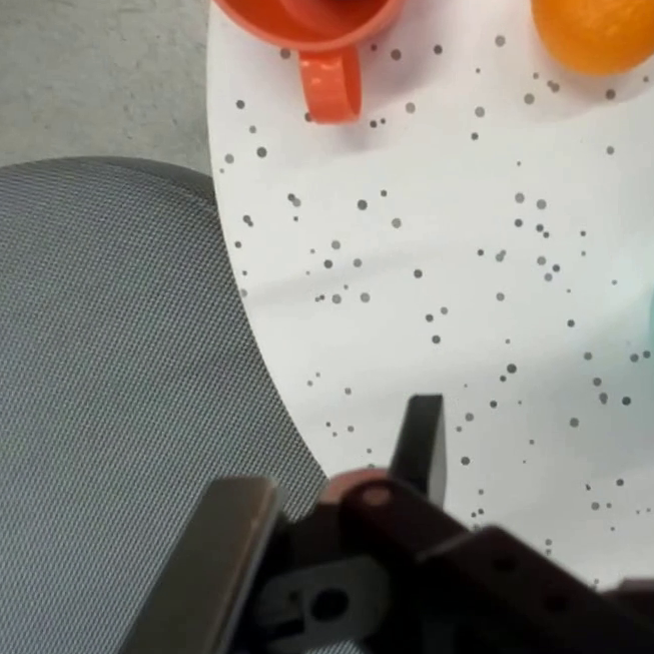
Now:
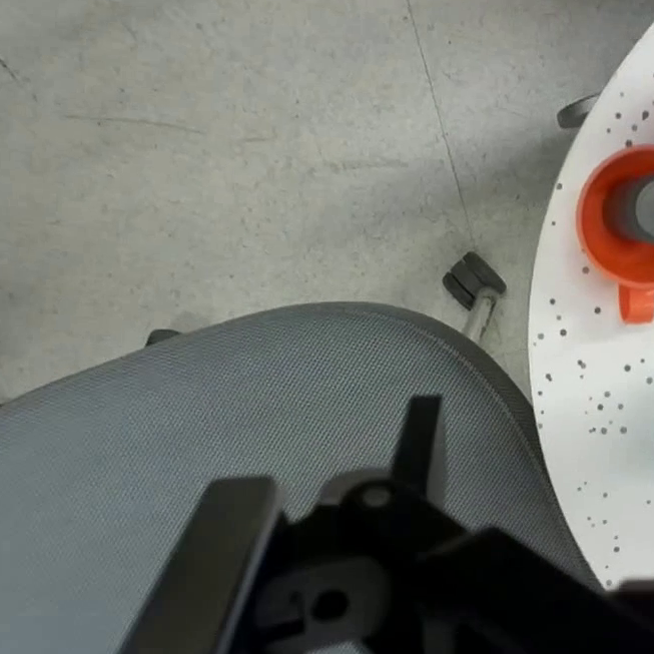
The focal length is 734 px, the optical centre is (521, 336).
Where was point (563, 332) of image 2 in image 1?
[261, 151]
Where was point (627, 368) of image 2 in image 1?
[362, 204]
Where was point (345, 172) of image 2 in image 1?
hidden
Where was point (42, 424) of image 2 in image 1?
out of view
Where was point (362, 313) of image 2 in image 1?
[98, 168]
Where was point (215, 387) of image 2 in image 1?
out of view
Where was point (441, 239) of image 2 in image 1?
hidden
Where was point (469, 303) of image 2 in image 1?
hidden
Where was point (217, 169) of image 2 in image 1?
[91, 50]
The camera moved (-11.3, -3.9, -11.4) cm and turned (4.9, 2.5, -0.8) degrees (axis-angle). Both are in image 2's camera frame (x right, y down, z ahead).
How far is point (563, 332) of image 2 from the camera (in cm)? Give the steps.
Same point in image 1: (261, 151)
Lens distortion: small
Without the rotation = (261, 151) rotated by (-4.9, -2.5, 0.8) degrees = (232, 210)
Shift in x = 232 − 563 = -331 px
Pixels from centre = 232 − 521 = -289 px
Depth = (focal length × move right − pixels from centre × move ahead) ÷ shift = (734 × (-11.3) − (-289) × (-11.4)) ÷ (-331) = (-8294.2 − 3294.6) ÷ (-331) = -11588.8 ÷ (-331) = 35.0 cm
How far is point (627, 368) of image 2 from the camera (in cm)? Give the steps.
Same point in image 1: (362, 204)
Lens distortion: small
Without the rotation = (362, 204) rotated by (-4.9, -2.5, 0.8) degrees = (332, 265)
Shift in x = 332 − 627 = -295 px
Pixels from centre = 332 − 521 = -189 px
Depth = (focal length × move right − pixels from centre × move ahead) ÷ shift = (734 × (-11.3) − (-189) × (-11.4)) ÷ (-295) = (-8294.2 − 2154.6) ÷ (-295) = -10448.8 ÷ (-295) = 35.4 cm
